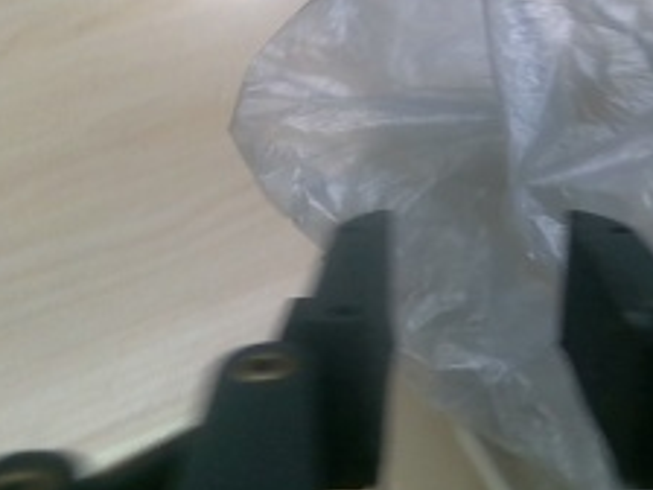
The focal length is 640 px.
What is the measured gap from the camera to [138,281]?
11.25 inches

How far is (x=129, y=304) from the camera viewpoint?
11.07 inches

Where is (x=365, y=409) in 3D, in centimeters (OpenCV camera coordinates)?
(0.5, 2.0, 7.9)

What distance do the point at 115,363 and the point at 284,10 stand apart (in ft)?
0.678

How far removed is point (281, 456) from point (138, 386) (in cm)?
22.3

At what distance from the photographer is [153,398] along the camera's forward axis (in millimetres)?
266

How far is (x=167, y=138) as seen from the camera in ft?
1.035

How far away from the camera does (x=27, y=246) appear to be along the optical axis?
0.290 metres

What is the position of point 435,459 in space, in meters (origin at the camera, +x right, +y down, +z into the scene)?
(0.046, 0.089, 0.261)

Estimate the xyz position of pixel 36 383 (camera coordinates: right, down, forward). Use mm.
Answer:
(-112, 54, 267)

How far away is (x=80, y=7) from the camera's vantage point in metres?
0.344

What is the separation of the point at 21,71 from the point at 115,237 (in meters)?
0.102

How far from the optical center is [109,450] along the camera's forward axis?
0.847 feet

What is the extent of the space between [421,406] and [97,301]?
14.3 cm

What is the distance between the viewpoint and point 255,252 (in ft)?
0.964

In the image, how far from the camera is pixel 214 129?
1.047 ft

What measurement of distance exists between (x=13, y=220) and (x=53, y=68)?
0.083 metres

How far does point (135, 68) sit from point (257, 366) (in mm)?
290
